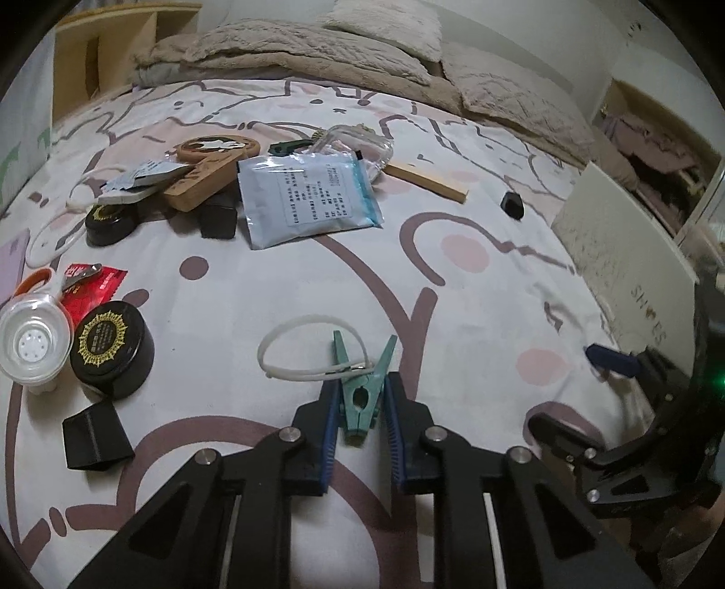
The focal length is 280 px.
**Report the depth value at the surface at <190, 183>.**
Roughly 6.1 in.

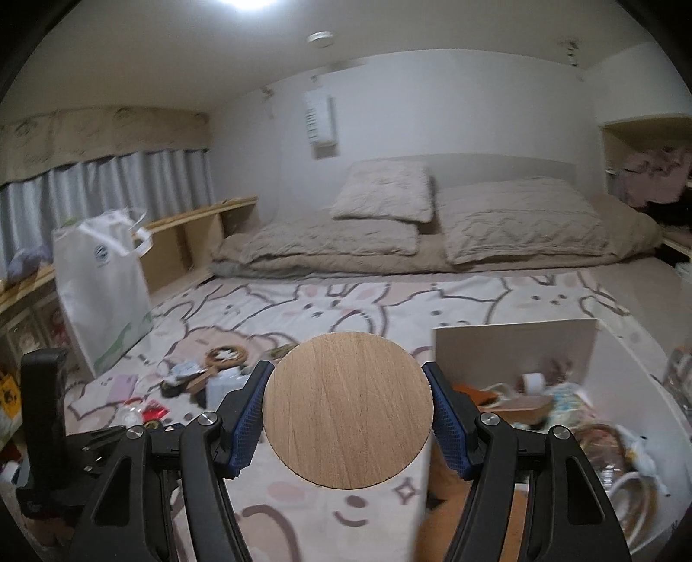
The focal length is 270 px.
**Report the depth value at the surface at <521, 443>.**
Roughly 2.5 in.

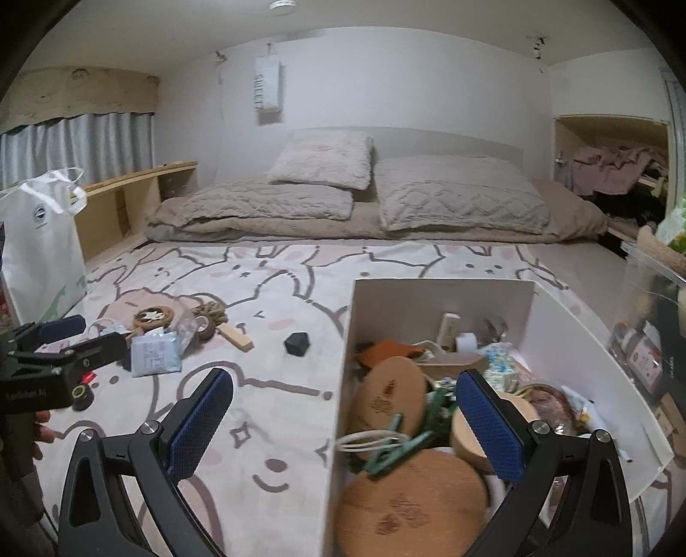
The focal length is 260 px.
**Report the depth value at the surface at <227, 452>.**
Roughly 8.6 in.

